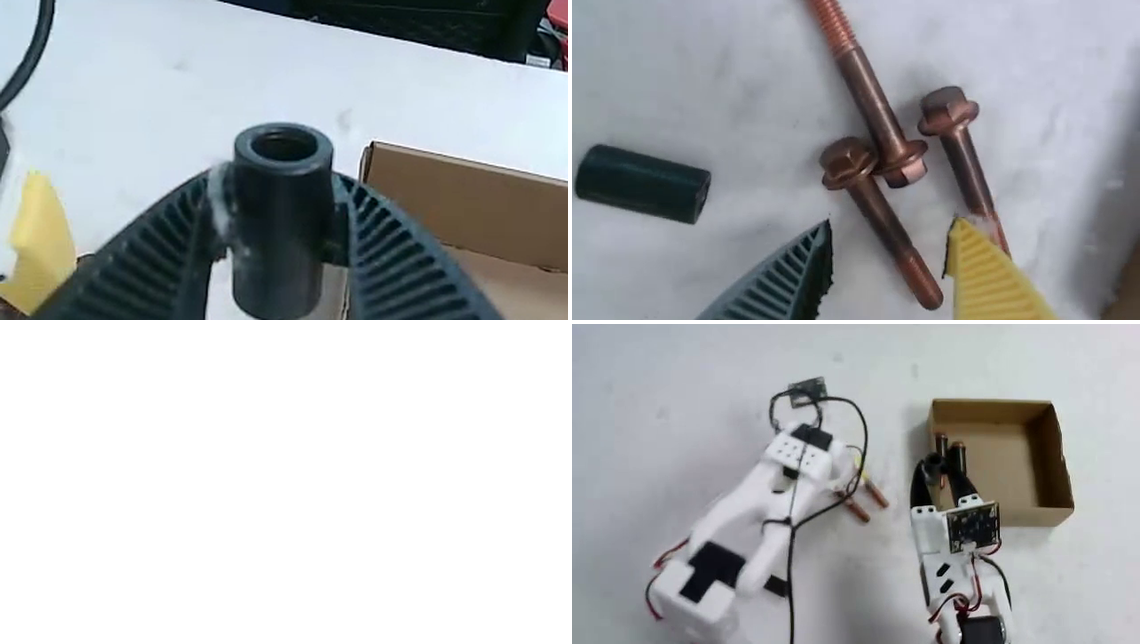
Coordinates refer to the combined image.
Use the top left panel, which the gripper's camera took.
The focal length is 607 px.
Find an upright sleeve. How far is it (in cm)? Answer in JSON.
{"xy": [282, 224], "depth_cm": 11.3}
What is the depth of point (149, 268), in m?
0.098
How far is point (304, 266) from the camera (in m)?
0.119
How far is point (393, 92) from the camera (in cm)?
41.1
